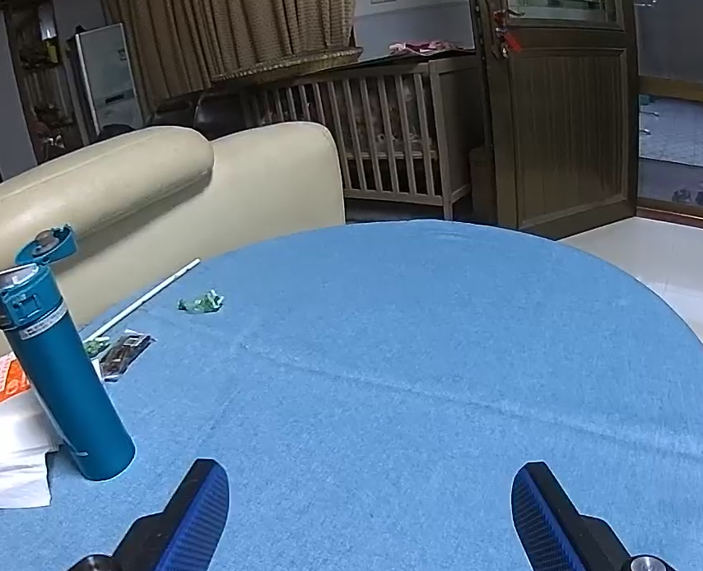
Query: In this picture, how far from the camera is point (x=277, y=186)?
Result: 1074 mm.
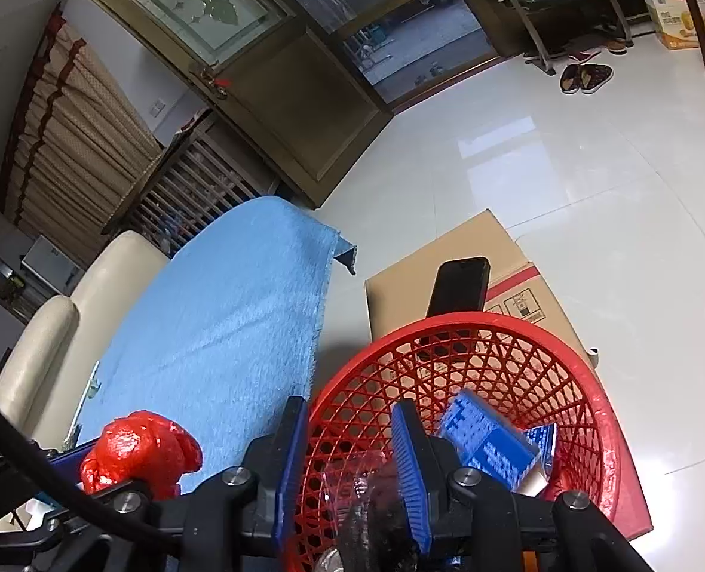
Query: In this picture, how far from the camera is point (x=356, y=49)?
Result: 2385 mm.
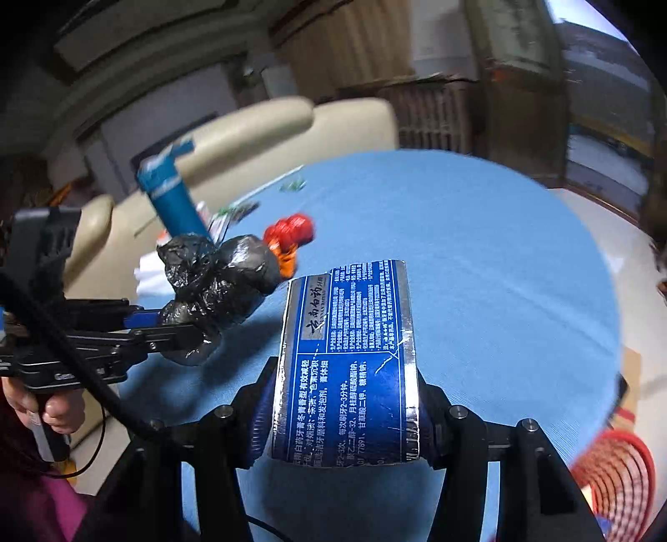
Query: In this picture, how far from the camera is point (x=174, y=322)?
Result: 149 mm.
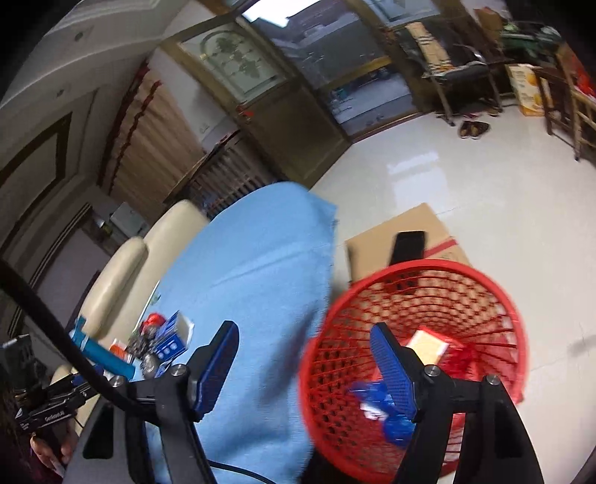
Query: In this picture, how far from the camera is point (x=297, y=415)?
Result: 218 mm.
